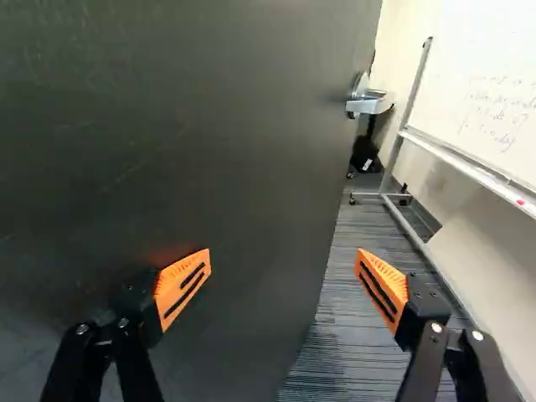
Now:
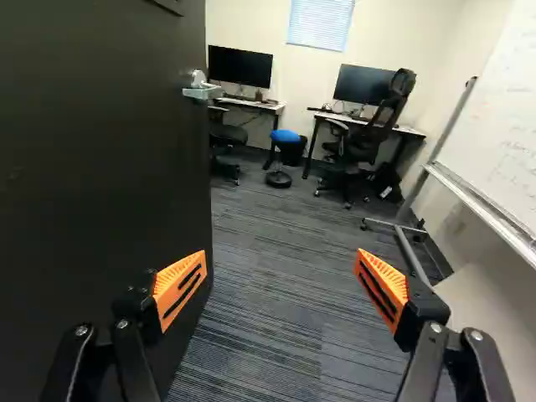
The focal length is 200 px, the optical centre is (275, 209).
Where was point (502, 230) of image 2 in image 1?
[481, 178]
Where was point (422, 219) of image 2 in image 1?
[404, 184]
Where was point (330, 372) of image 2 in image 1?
[348, 341]
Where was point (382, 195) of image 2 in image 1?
[363, 168]
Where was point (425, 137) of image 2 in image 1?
[393, 104]
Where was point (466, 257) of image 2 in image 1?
[450, 210]
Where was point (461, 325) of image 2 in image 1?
[458, 272]
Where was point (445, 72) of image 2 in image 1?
[402, 37]
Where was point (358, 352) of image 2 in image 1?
[369, 317]
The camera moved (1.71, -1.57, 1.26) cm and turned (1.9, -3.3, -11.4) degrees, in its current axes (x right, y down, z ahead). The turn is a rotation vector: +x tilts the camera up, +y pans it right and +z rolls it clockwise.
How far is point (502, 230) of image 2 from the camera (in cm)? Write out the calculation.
Match in image 1: (481, 178)
Lens distortion: too large to triangulate
Estimated depth ≈ 79.6 cm
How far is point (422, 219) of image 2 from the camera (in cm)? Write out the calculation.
Match in image 1: (404, 184)
Lens distortion: small
Without the rotation = (404, 184) rotated by (-1.9, 3.3, 11.4) degrees = (423, 218)
Parallax in x = 423 - 422 = 1 px, too small to triangulate
Estimated depth ≈ 187.8 cm
